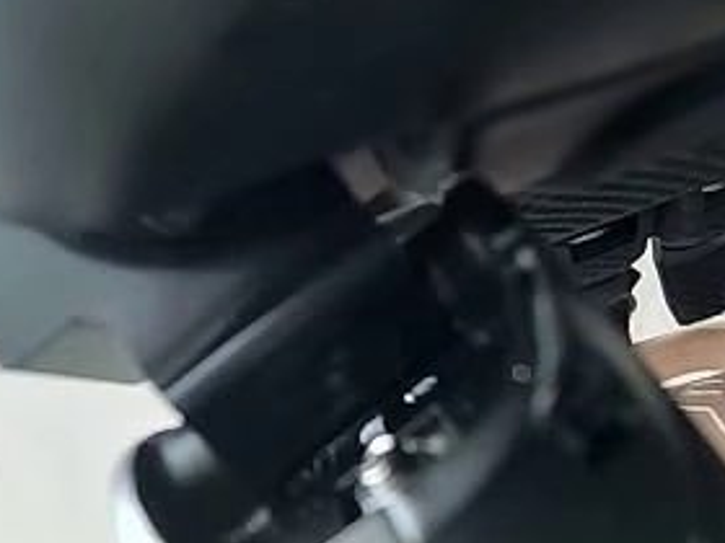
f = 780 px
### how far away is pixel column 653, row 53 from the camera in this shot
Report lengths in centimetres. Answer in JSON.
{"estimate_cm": 6.4}

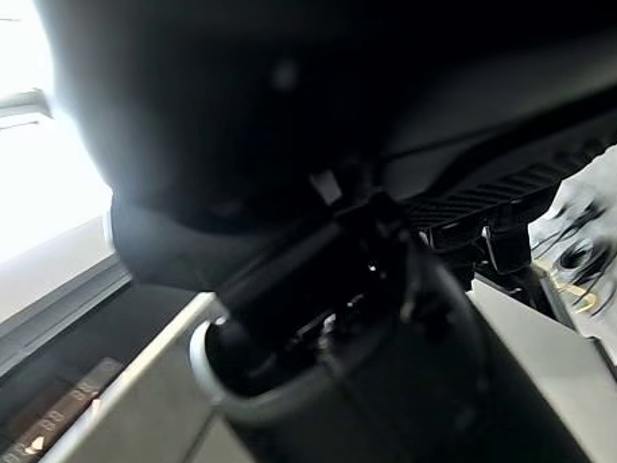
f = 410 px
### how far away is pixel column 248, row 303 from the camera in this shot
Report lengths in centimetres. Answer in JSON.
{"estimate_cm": 7.2}

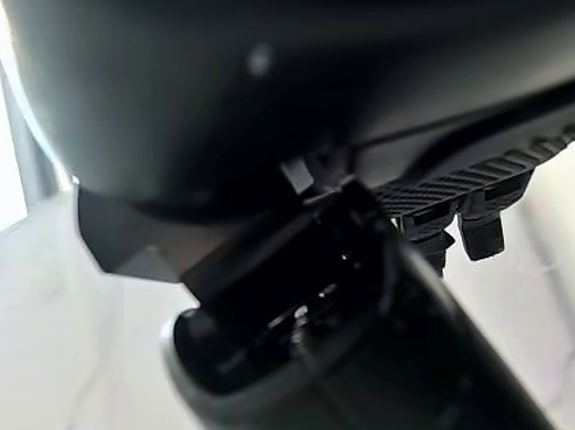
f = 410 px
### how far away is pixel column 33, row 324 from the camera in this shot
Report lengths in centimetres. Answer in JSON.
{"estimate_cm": 71.3}

